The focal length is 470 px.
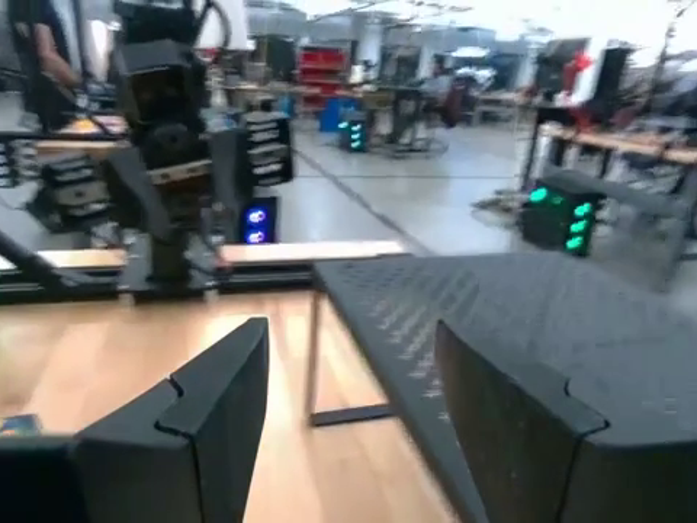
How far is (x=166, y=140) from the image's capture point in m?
0.335

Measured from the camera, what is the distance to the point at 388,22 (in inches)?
187.36

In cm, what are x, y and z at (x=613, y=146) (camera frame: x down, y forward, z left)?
(-69.5, 293.5, -158.5)

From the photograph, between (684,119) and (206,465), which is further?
(684,119)

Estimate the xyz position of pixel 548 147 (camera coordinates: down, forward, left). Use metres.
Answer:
(-0.855, 3.630, -1.485)

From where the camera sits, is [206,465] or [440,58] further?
[440,58]

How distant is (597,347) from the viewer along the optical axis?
280 millimetres

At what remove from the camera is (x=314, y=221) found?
3486 mm

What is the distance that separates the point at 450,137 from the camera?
526.3cm

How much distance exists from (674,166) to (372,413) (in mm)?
3040

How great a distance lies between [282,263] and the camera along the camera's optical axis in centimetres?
70.0

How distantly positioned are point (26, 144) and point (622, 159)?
368.7 centimetres

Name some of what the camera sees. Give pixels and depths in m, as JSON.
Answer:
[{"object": "stand", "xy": [549, 334], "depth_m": 0.289}]

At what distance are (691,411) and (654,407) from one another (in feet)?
0.054

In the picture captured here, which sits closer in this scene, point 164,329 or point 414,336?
point 414,336

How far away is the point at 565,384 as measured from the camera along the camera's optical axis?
75 millimetres

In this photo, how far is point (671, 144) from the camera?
270.2 cm

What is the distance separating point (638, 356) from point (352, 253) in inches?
21.78
